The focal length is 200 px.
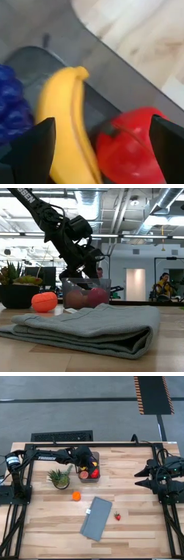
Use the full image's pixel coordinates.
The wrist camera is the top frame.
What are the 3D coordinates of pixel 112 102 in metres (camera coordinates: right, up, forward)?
(0.019, -0.010, 0.184)

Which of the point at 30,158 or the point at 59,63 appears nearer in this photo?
the point at 30,158

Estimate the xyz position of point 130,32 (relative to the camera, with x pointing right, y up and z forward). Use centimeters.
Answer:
(4.0, 6.3, 21.0)

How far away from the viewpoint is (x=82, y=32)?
0.441 ft

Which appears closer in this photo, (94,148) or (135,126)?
(135,126)

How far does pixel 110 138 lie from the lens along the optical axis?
130 millimetres

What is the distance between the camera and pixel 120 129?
0.426 feet

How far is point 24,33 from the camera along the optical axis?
14.8 centimetres

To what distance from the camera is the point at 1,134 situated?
110 millimetres

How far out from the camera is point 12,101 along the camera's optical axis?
0.368 feet

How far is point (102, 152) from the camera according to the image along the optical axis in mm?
130

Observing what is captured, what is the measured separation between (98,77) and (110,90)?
0.053 feet

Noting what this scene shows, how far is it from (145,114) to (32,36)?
0.343ft

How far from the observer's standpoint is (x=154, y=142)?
3.93 inches

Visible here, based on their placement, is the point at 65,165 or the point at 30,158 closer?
the point at 30,158

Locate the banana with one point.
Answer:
[66,125]

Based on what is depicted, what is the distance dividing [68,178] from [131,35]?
0.503 ft

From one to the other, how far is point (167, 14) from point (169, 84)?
8.6 cm
